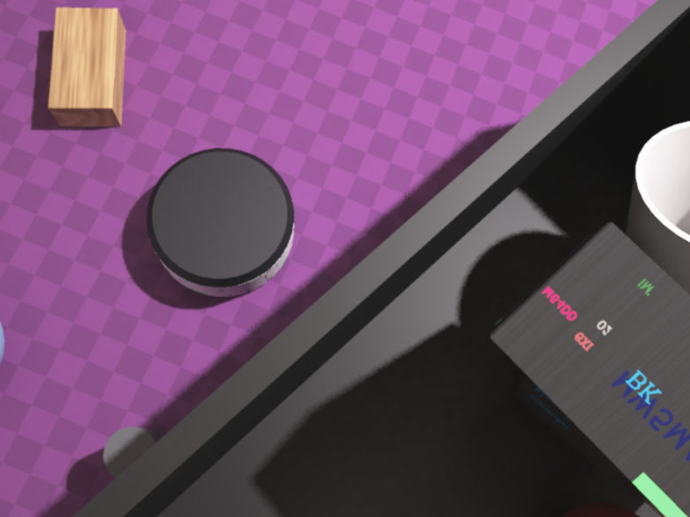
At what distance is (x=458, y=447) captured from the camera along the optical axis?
425 millimetres

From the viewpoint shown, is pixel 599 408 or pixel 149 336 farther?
pixel 149 336

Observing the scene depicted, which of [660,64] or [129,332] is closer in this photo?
[660,64]

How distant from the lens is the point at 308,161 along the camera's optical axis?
0.466 meters

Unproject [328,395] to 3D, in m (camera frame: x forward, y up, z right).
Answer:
(0.426, -0.081, -0.010)

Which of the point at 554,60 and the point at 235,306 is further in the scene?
the point at 554,60

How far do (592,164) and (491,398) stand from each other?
0.562ft

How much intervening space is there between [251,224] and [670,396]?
0.796 feet

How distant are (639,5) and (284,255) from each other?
0.318 m

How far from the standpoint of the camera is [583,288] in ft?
0.864

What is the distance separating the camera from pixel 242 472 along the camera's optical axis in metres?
0.411

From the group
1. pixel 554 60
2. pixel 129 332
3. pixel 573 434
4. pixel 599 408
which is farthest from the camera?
pixel 554 60

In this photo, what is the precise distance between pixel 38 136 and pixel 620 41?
13.54 inches

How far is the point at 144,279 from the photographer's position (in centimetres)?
43.8

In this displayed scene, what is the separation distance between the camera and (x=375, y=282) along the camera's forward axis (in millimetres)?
274

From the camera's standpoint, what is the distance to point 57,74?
439 mm

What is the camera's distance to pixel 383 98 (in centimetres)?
48.2

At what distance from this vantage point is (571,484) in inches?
16.74

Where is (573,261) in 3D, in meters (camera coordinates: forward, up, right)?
(0.264, -0.001, 0.083)

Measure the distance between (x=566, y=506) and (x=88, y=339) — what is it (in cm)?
29.6

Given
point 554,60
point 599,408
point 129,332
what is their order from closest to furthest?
point 599,408 < point 129,332 < point 554,60

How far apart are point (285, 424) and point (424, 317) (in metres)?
0.105

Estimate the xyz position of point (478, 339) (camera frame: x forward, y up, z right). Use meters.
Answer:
(0.443, -0.050, 0.082)
